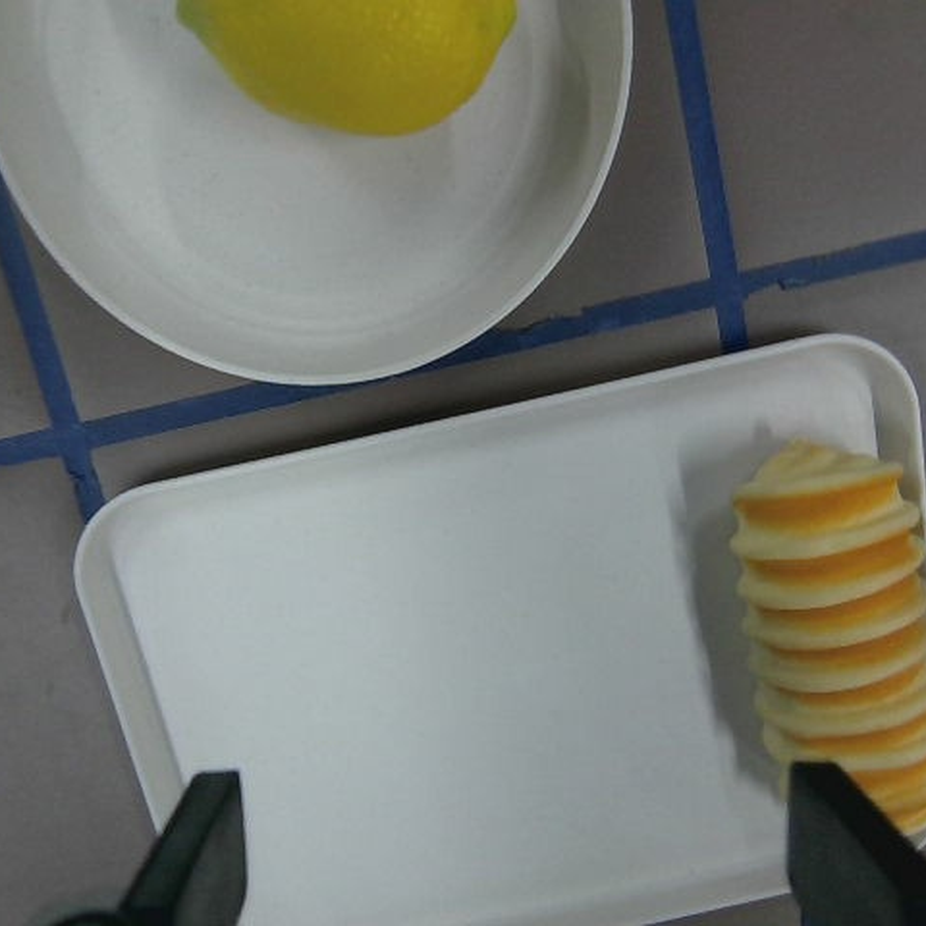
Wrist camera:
claw tip to the white tray located at 454,641 distance: 19 centimeters
